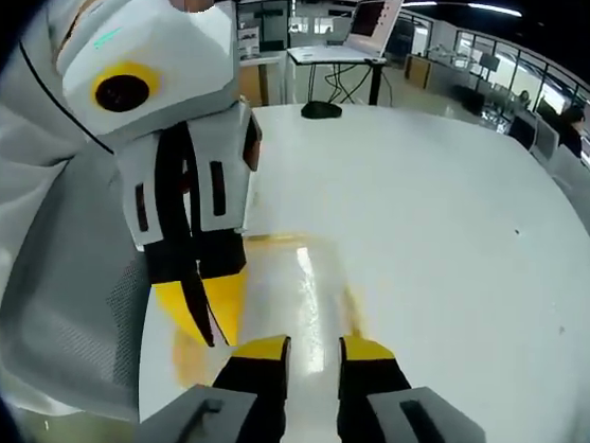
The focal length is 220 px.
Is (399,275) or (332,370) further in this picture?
(399,275)

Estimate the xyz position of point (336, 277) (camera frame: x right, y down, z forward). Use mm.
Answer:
(45, 61, 236)

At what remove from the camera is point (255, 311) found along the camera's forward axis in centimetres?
21.5

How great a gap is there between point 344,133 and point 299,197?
0.757ft

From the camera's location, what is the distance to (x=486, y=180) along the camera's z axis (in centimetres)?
34.9

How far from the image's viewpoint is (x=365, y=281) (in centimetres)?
23.0

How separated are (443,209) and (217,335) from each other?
35.5 centimetres

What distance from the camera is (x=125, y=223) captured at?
25.7 centimetres

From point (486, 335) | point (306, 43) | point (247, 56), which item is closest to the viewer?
point (486, 335)

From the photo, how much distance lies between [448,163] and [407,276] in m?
0.312

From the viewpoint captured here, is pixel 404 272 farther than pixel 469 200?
No

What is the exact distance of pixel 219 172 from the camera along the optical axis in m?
0.102

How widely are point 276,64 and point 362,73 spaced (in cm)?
215.3

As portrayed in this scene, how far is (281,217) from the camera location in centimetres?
29.6

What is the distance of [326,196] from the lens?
0.320 metres

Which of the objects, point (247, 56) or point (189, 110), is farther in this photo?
point (247, 56)

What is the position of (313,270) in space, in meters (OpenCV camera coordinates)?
(0.020, 0.055, 0.243)

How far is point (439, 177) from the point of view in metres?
0.349

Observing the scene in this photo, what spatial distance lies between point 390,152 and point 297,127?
21.1cm

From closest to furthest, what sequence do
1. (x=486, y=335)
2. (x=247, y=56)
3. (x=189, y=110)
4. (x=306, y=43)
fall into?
(x=189, y=110)
(x=486, y=335)
(x=247, y=56)
(x=306, y=43)

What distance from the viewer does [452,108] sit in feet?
9.736

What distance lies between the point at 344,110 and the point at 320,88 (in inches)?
81.24

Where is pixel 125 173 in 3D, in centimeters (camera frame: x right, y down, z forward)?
(-9.9, -2.9, 10.1)
